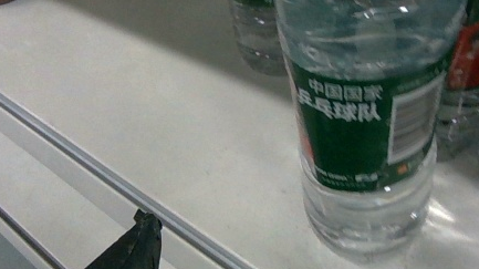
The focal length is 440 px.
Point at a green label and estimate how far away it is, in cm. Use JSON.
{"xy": [362, 127], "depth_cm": 13.8}
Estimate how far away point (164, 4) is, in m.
0.406
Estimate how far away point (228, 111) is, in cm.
30.4
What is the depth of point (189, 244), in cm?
24.2
